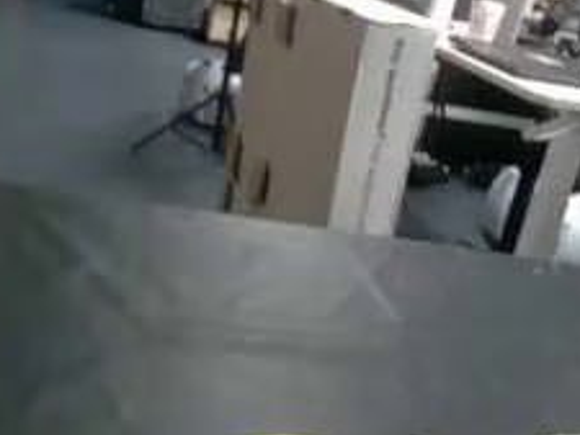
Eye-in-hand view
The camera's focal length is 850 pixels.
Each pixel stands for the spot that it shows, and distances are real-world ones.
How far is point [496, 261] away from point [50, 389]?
1.2ft
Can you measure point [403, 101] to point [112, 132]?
8.4ft
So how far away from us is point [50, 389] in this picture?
1.2ft
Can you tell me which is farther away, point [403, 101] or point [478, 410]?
point [403, 101]
